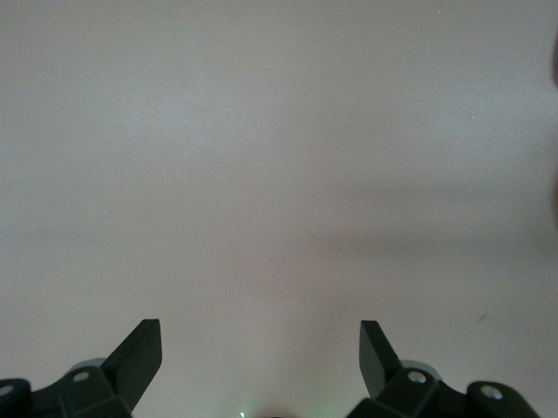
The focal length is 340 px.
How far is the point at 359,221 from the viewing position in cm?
61.8

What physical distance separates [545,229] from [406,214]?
0.253 meters

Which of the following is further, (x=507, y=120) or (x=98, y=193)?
(x=98, y=193)

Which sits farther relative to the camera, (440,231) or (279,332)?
(279,332)

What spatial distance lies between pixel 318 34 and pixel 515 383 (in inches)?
30.05

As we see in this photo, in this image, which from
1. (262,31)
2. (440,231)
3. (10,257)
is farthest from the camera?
(10,257)

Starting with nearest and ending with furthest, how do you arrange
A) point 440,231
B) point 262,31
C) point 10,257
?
point 262,31, point 440,231, point 10,257

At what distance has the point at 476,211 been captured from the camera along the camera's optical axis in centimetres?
60.7

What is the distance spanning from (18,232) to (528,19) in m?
0.982

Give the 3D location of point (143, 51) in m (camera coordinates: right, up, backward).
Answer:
(-0.239, 0.278, -0.579)

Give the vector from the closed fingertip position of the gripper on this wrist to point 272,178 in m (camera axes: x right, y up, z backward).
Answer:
(-0.006, 0.125, -0.445)

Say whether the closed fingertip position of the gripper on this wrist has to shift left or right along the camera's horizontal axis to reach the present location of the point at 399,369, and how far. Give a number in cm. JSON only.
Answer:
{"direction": "right", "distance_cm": 5.1}

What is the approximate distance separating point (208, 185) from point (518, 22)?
58.5cm

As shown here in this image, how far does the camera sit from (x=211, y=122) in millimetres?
596

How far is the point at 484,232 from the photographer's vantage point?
2.012 ft

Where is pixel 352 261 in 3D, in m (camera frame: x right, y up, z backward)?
(0.133, -0.092, -0.633)

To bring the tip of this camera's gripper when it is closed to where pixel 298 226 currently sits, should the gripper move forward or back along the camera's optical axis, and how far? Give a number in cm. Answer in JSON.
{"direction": "forward", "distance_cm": 46.0}

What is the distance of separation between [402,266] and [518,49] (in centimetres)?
41.3

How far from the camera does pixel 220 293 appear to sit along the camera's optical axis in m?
0.656

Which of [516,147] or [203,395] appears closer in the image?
[516,147]

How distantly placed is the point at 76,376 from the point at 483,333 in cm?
72.9

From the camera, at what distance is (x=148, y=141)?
607 mm

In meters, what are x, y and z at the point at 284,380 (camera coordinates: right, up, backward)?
(0.006, -0.343, -0.686)

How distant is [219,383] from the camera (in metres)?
0.693

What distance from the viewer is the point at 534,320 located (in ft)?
2.103

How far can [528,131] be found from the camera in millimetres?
578

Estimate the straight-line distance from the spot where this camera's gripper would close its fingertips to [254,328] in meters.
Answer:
0.531
